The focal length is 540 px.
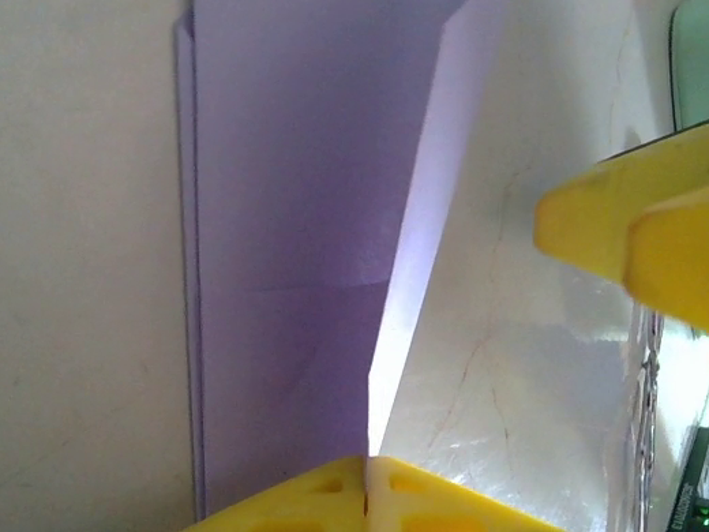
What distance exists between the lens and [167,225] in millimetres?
83

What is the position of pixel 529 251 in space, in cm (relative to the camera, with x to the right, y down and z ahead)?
(6.0, -0.5, 18.3)

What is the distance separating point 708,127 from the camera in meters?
0.139

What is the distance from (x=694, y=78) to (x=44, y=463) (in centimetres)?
39.7

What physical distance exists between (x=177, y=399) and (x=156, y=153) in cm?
3.8

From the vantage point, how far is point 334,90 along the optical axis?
0.369 feet

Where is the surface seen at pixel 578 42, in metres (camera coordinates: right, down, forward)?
(0.092, -0.091, 0.221)

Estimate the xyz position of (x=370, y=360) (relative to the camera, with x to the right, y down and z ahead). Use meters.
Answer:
(0.003, 0.021, 0.119)

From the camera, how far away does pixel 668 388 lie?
33.3 cm

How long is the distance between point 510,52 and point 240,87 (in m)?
0.112

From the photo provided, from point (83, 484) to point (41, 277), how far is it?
0.029m

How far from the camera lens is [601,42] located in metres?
0.243

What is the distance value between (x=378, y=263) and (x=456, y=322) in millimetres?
37

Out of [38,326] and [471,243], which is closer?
[38,326]

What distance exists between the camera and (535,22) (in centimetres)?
18.8

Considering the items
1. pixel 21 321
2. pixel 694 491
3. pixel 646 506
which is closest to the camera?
pixel 21 321

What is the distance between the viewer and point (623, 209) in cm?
13.9

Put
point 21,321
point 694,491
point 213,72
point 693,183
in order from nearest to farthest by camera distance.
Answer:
point 21,321, point 213,72, point 693,183, point 694,491

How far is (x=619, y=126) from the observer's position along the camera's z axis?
262 millimetres

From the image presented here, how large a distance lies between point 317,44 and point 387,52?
0.024 meters

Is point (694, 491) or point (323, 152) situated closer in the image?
point (323, 152)

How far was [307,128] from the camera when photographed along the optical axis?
0.106m

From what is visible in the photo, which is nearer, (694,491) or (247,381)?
(247,381)
